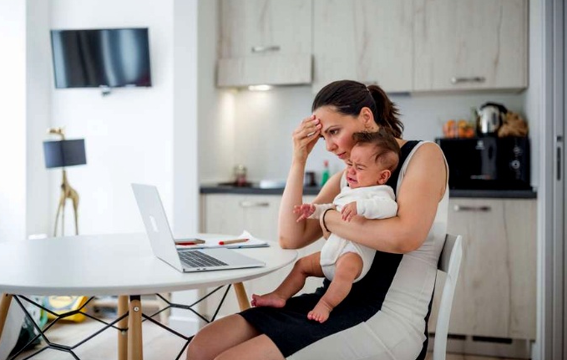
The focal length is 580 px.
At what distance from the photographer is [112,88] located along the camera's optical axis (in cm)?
409

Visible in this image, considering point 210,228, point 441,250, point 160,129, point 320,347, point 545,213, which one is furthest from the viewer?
point 160,129

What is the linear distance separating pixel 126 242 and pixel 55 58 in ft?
8.09

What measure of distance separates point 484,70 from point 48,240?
8.20 feet

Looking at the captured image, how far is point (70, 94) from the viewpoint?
4.23 m

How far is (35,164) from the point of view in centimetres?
407

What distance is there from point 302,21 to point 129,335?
2.57 m

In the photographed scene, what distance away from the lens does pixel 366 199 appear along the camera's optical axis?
4.85ft

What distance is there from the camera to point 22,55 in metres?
3.96

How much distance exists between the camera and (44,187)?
419 cm

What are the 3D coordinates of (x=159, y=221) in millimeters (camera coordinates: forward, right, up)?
(1478, -316, -107)

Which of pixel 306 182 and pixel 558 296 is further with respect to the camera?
pixel 306 182

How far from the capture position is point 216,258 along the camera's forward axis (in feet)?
5.49

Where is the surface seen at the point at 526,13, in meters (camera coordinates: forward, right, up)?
(3.26, 1.37, 0.93)

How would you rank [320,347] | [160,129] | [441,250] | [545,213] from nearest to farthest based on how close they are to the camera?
[320,347], [441,250], [545,213], [160,129]

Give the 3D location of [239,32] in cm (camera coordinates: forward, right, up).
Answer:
(368, -28, 94)

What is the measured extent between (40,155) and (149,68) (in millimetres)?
1018

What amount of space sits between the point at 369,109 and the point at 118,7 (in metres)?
3.00

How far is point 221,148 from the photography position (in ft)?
12.6

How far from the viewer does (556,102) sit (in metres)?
2.83

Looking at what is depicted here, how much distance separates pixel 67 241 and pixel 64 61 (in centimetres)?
236

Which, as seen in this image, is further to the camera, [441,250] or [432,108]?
[432,108]

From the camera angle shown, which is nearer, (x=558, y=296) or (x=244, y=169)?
(x=558, y=296)
